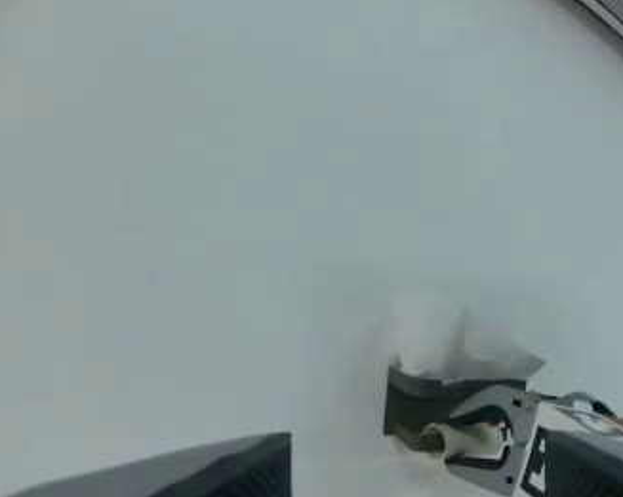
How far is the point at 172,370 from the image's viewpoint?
0.338 m

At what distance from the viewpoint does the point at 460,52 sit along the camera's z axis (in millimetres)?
497

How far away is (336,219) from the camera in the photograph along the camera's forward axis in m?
0.390

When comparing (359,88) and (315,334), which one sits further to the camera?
(359,88)

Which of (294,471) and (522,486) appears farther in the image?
(294,471)

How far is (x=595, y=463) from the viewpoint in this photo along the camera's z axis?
3.1cm

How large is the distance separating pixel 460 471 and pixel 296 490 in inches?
8.50

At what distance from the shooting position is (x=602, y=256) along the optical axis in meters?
0.405

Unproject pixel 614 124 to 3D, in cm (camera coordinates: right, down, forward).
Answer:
(84.2, -43.3, 52.3)

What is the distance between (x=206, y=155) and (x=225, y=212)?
0.087 meters

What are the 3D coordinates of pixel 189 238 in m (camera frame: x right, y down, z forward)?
(-0.152, -0.014, 0.376)

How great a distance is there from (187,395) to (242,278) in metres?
0.155

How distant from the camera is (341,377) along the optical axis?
341 millimetres

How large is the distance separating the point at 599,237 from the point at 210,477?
2.407 ft

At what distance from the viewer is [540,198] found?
0.424 metres

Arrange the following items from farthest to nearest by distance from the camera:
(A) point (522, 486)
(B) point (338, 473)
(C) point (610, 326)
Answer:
(C) point (610, 326) → (B) point (338, 473) → (A) point (522, 486)

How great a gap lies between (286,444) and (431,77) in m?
0.584

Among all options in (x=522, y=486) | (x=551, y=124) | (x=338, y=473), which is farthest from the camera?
(x=551, y=124)

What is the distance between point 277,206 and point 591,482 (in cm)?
39.0

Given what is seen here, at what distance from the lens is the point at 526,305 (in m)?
0.371

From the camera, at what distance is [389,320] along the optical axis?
0.359m

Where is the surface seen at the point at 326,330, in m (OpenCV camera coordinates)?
(0.016, 0.101, 0.355)

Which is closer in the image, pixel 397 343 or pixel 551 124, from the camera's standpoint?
pixel 397 343
